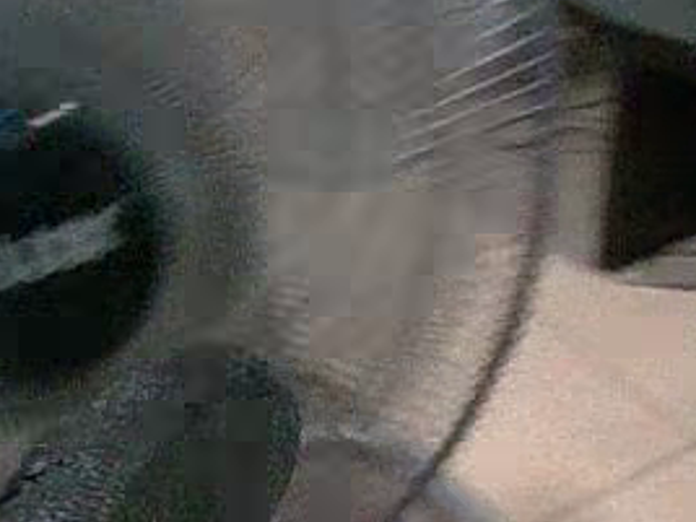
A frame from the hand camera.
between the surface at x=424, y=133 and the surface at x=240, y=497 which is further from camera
surface at x=424, y=133

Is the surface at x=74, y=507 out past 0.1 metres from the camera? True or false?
false

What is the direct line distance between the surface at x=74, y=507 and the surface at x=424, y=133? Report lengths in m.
0.308

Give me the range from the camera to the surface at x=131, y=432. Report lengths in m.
0.080

